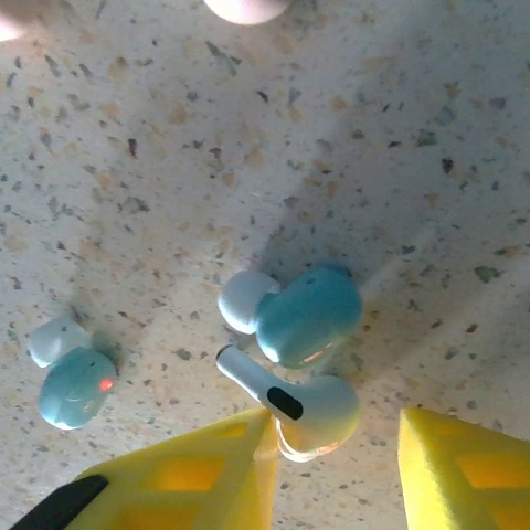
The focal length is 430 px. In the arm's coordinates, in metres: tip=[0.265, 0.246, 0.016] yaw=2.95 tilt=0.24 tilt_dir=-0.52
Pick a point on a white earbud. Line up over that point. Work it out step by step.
White earbud: pixel (301, 411)
Spot straight below the gripper: (337, 429)
Error right in the picture ≈ -0.004 m
Error up in the picture ≈ 0.010 m
Picture right, in the arm's axes = (cos(yaw), sin(yaw)) = (cos(2.95), sin(2.95)) = (-0.982, 0.190)
Picture up, in the arm's axes = (-sin(yaw), cos(yaw)) = (-0.190, -0.982)
Move = error right × picture right + error up × picture up = -0.004 × (-0.982, 0.190) + 0.010 × (-0.190, -0.982) = (0.002, -0.011) m
Goal = tip + move = (0.265, 0.246) + (0.002, -0.011) = (0.267, 0.235) m
Length of the move = √(0.002² + (-0.011)²) = 0.011 m
Lined up to begin with (within 0.02 m)? 0.011 < 0.02, so yes
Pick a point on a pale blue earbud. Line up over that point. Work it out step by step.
Pale blue earbud: pixel (301, 315)
Spot straight below the gripper: (337, 429)
Error right in the picture ≈ -0.005 m
Error up in the picture ≈ 0.030 m
Picture right, in the arm's axes = (cos(yaw), sin(yaw)) = (cos(2.95), sin(2.95)) = (-0.982, 0.190)
Picture up, in the arm's axes = (-sin(yaw), cos(yaw)) = (-0.190, -0.982)
Move = error right × picture right + error up × picture up = -0.005 × (-0.982, 0.190) + 0.030 × (-0.190, -0.982) = (-0.001, -0.030) m
Goal = tip + move = (0.265, 0.246) + (-0.001, -0.030) = (0.264, 0.216) m
Length of the move = √((-0.001)² + (-0.030)²) = 0.030 m
Lined up to begin with (within 0.02 m)? 0.030 ≥ 0.02, so no
